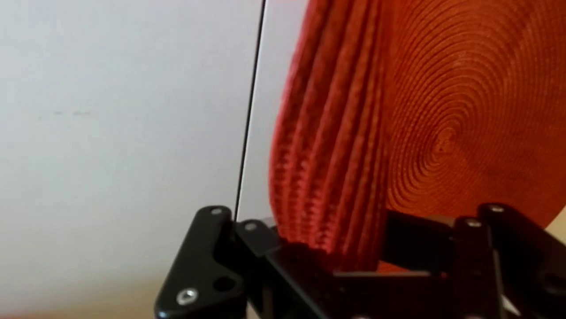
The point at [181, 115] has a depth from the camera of 16.7 centimetres.
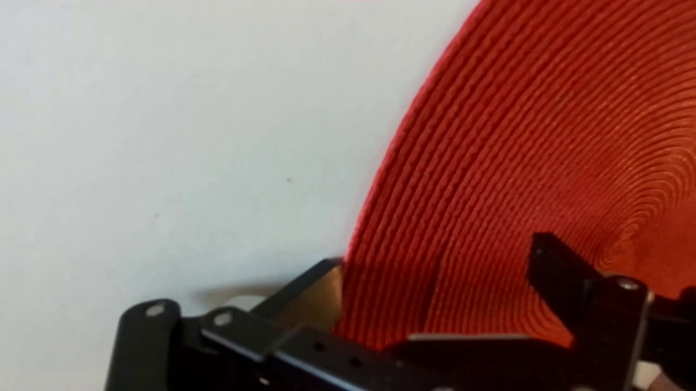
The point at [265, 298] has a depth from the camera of 11.1 centimetres.
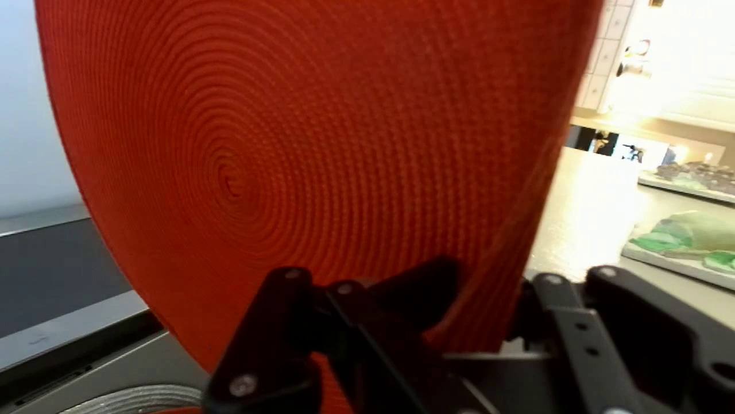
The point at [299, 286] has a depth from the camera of 12.2 centimetres.
